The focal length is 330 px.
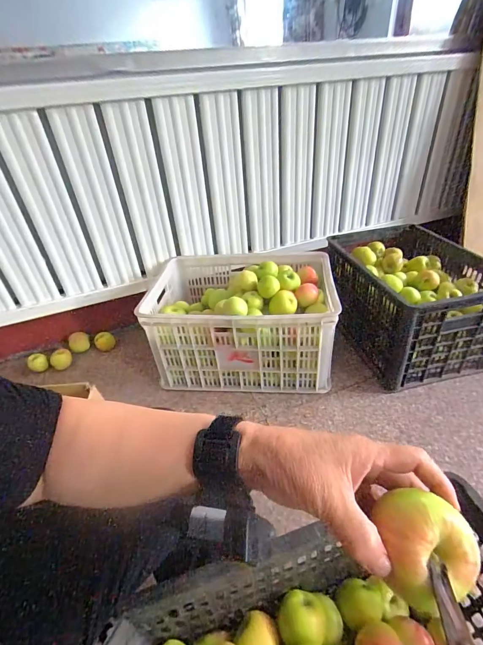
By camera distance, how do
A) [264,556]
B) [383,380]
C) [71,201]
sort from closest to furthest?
[264,556]
[383,380]
[71,201]

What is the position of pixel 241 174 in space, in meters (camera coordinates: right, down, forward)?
(0.001, -0.639, 1.417)

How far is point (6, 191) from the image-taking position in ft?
3.063

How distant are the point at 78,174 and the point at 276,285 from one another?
0.706 m

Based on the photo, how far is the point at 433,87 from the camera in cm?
116.2

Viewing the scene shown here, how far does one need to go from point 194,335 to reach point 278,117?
0.783 metres

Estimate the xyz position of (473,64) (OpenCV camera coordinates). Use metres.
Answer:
(0.810, -0.898, 1.145)

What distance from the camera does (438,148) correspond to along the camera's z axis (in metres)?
1.339

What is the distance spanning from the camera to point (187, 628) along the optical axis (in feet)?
1.359

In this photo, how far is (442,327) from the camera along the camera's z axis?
843 mm

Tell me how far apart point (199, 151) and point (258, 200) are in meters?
0.356

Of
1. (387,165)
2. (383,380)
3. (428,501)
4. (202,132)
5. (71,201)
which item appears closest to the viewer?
(428,501)

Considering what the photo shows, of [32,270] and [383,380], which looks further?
[32,270]

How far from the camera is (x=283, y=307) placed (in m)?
0.882

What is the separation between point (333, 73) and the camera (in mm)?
993

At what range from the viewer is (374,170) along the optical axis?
1.376 m

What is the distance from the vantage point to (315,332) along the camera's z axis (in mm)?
834

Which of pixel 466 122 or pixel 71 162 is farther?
pixel 466 122

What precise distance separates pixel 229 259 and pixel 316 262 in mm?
293

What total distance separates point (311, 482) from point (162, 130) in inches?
51.72

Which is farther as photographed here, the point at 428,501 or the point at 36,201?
the point at 36,201

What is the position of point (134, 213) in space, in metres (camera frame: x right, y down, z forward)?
(-0.369, -0.378, 1.135)

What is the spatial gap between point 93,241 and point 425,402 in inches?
44.81
